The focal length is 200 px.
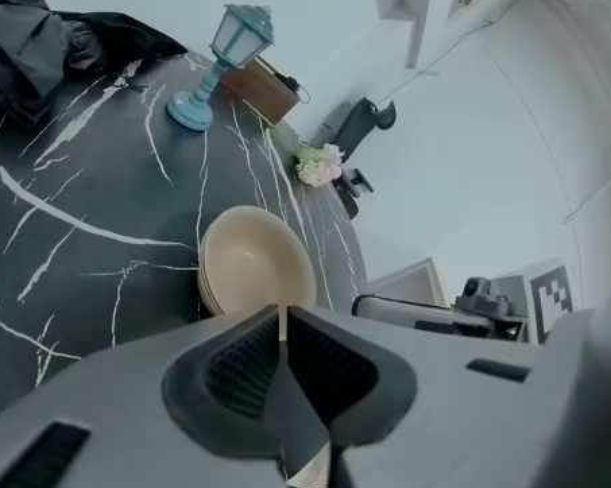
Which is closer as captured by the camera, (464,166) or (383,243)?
(464,166)

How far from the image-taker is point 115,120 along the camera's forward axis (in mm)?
138

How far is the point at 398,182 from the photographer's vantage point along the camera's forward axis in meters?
1.603

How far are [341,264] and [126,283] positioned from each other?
347 millimetres

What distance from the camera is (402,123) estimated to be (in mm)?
1386

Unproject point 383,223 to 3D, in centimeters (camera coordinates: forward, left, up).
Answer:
(179.1, -70.4, 17.4)

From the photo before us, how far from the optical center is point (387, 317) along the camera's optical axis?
15.1cm

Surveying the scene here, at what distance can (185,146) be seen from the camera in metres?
0.213

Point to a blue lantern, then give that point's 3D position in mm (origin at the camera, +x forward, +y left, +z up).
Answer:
(240, 35), at (147, 66, 232)

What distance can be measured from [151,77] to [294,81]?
0.371 metres

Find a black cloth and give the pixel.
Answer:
[18,49]

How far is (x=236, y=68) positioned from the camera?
7.42 inches

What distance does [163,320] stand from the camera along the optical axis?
13.2cm

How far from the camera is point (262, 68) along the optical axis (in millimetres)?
351

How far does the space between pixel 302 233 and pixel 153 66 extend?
402 mm

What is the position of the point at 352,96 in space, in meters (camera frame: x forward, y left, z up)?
(1.155, -0.353, 0.986)

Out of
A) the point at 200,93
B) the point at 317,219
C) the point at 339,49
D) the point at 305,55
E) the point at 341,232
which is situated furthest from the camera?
the point at 339,49

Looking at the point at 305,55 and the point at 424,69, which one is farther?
the point at 424,69

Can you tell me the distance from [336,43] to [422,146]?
3.596 ft
